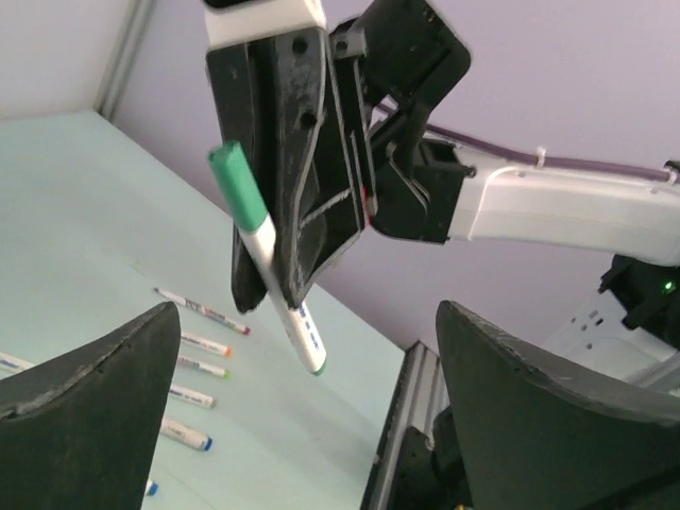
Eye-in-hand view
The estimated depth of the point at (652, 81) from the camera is 61.7cm.
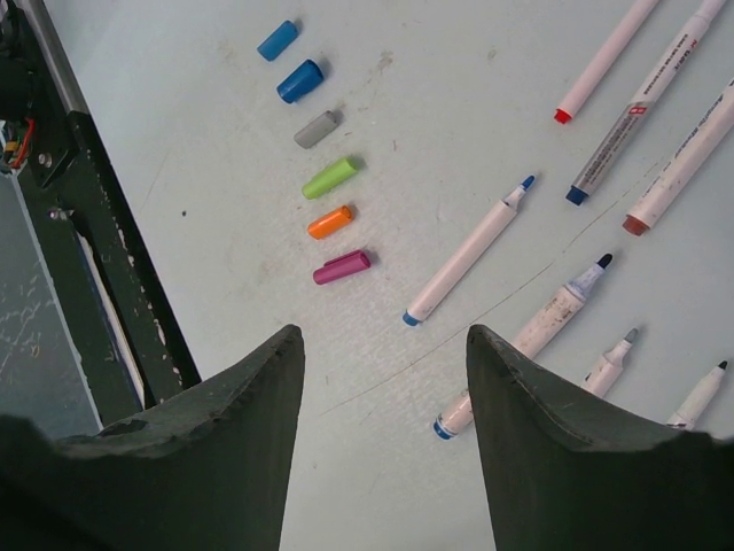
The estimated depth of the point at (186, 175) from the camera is 41.7cm.
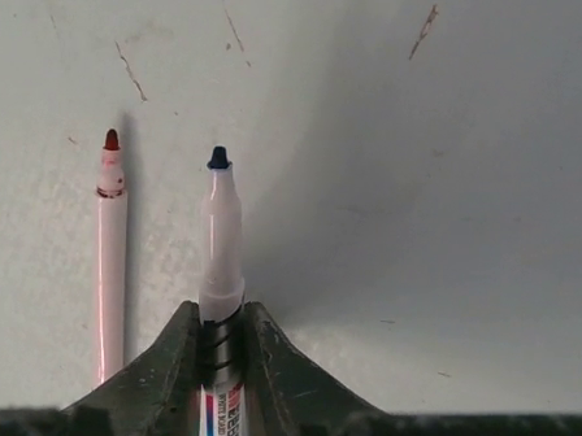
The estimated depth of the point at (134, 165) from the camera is 14.2cm.
